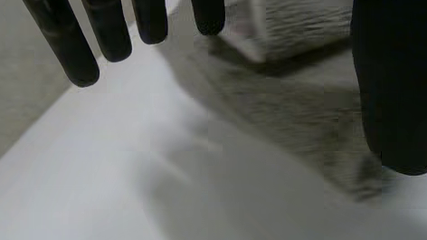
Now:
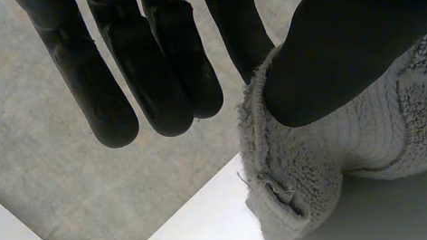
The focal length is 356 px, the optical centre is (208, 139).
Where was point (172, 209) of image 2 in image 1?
[19, 130]
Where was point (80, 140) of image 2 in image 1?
out of view
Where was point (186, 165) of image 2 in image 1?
[32, 71]
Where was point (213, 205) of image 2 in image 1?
[68, 114]
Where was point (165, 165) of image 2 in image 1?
[0, 71]
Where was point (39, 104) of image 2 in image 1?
out of view
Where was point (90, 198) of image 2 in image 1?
out of view
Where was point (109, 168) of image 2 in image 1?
out of view
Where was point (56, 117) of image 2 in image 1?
out of view
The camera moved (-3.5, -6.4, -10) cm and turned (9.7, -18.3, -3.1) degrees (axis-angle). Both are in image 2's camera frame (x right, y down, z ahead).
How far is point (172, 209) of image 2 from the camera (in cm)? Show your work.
Match in image 1: (19, 130)
Lens distortion: small
Corrected for the turn = (19, 130) rotated by (-9.7, 18.3, 3.1) degrees = (146, 182)
Parallax in y = 182 - 209 = -27 px
Pixels from centre = 182 - 139 = 43 px
Depth = (focal length · move down - pixels from centre · move ahead) / parallax = (356 · (-6.4) - 43 · (-10)) / (-27) = (-2278.4 - (-430)) / (-27) = -1848.4 / (-27) = 68.5 cm
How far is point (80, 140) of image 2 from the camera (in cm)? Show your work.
Match in image 1: out of view, so can't triangulate
Depth by eye ≈ 63.8 cm
